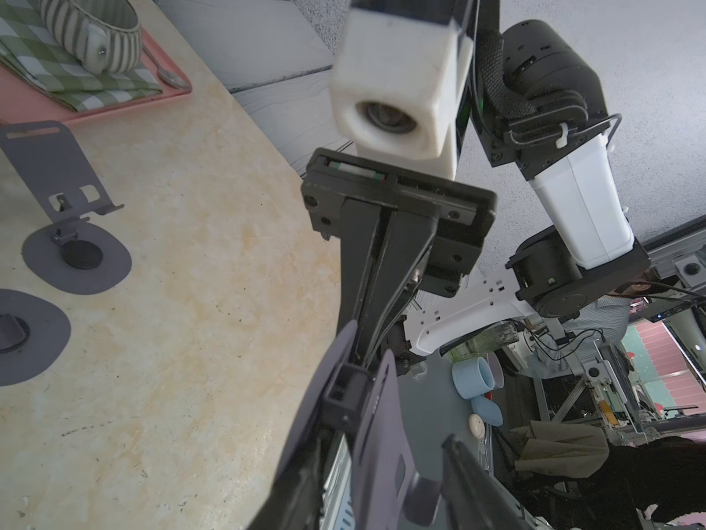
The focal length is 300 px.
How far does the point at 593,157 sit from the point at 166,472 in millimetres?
484

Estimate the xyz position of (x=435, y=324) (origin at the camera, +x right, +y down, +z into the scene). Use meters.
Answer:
(0.132, 0.089, 0.456)

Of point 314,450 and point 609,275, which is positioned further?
point 609,275

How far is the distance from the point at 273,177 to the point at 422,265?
0.577 meters

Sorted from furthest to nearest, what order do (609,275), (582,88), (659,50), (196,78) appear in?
1. (196,78)
2. (659,50)
3. (609,275)
4. (582,88)

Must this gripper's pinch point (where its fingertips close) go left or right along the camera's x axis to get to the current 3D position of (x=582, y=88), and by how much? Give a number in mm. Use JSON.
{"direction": "right", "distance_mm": 127}

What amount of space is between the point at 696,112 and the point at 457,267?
2.084ft

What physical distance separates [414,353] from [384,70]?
46.5cm

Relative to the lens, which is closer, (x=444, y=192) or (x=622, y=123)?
(x=444, y=192)

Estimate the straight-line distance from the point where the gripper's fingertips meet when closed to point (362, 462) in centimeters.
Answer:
0.8

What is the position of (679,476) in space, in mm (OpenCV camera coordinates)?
(1680, 1014, 1330)

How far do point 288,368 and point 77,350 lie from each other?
0.825 feet

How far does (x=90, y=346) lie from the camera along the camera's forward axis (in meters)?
0.331

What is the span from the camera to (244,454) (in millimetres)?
381

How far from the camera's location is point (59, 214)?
0.303 meters

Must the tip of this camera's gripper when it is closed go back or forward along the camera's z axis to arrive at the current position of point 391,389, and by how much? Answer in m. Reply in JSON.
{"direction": "forward", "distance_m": 0.031}

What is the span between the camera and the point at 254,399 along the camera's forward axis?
1.379ft

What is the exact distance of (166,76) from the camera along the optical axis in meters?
0.550

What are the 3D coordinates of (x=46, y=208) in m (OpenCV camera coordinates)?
(-0.275, -0.047, 0.296)

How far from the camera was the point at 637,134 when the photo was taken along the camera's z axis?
1.645 feet

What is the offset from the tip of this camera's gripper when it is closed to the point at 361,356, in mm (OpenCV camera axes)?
(-4, -19, 32)

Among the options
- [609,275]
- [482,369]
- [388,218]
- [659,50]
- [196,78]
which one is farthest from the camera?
[482,369]

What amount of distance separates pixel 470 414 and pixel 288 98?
891mm

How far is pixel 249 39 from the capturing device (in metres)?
0.645

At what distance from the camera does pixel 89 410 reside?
12.09 inches

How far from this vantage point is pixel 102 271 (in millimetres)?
367

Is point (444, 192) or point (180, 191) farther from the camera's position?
point (180, 191)
